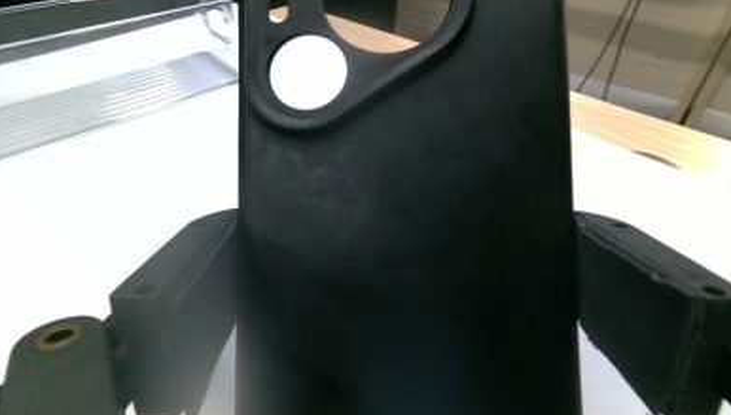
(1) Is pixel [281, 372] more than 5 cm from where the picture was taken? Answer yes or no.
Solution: Yes
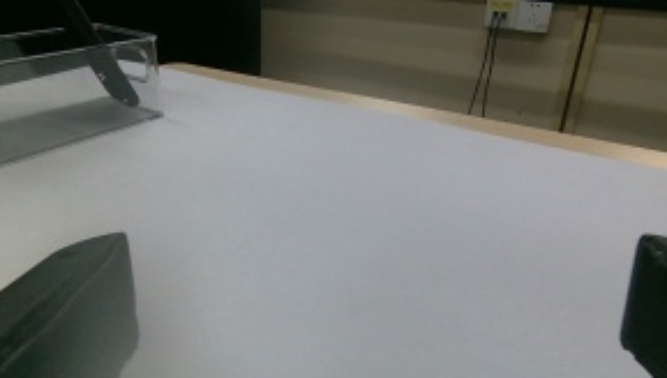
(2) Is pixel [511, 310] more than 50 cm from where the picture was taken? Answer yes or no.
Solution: No
